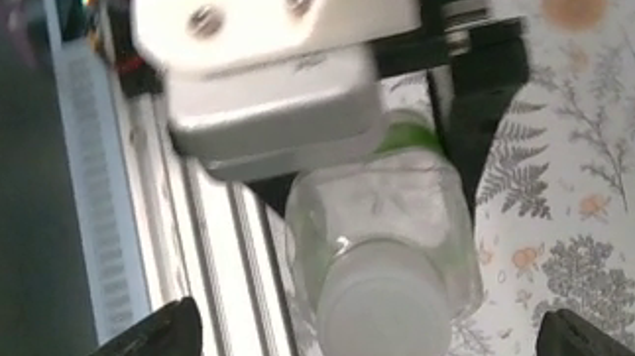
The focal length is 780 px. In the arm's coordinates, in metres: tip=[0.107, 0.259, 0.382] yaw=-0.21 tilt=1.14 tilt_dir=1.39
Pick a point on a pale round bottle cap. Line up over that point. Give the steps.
Pale round bottle cap: pixel (384, 313)
Spot straight below the gripper: (381, 345)
Gap right in the image ≈ 0.000 m
Gap up in the image ≈ 0.007 m
Image right, in the arm's axes = (cos(yaw), sin(yaw)) = (cos(-0.21), sin(-0.21)) = (0.978, -0.208)
Image up, in the arm's axes = (-sin(yaw), cos(yaw)) = (0.208, 0.978)
Move = gap right × image right + gap up × image up = 0.000 × (0.978, -0.208) + 0.007 × (0.208, 0.978) = (0.001, 0.007) m
Goal = tip + move = (0.107, 0.259) + (0.001, 0.007) = (0.108, 0.266) m
Length of the move = √(0.001² + 0.007²) = 0.007 m
Lined up before moving (within 0.02 m)? 0.007 < 0.02, so yes
